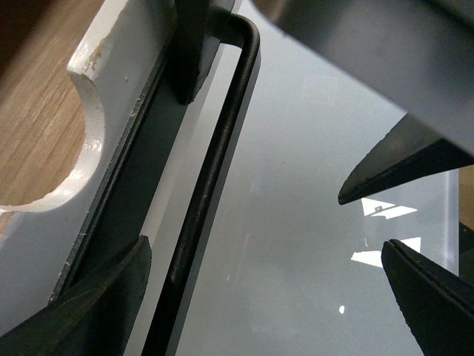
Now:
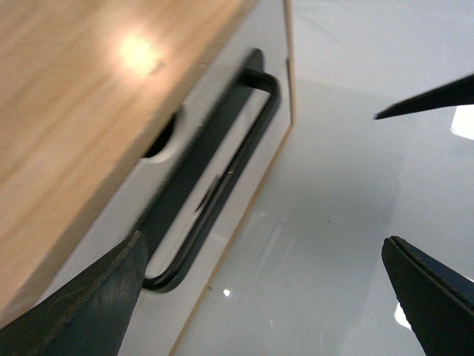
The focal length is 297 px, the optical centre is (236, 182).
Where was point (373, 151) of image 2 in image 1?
[269, 93]
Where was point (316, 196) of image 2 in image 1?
hidden
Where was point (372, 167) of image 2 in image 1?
[269, 112]
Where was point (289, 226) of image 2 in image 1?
[186, 195]
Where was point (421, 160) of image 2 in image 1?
[319, 95]
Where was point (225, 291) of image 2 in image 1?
hidden
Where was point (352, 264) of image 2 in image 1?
[258, 224]
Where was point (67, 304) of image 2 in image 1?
on the gripper
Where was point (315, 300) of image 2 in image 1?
[222, 272]
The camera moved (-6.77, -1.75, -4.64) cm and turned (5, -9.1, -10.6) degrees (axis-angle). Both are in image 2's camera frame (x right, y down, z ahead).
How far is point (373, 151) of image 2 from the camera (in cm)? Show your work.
Match in image 1: (269, 93)
Lens distortion: small
With the camera's turn undone = (269, 93) rotated by (-5, 9.1, 10.6) degrees = (330, 130)
Parallax in x = 330 - 373 = -43 px
Pixels from centre = 330 - 236 = 94 px
Depth = (focal length · move right - pixels from centre · move ahead) / parallax = (297 · (-6.77) - 94 · (-4.64)) / (-43) = (-2010.69 - (-436.16)) / (-43) = -1574.53 / (-43) = 36.6 cm
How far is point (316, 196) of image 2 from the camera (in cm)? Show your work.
Match in image 1: hidden, so can't triangulate
Estimated depth ≈ 34.8 cm
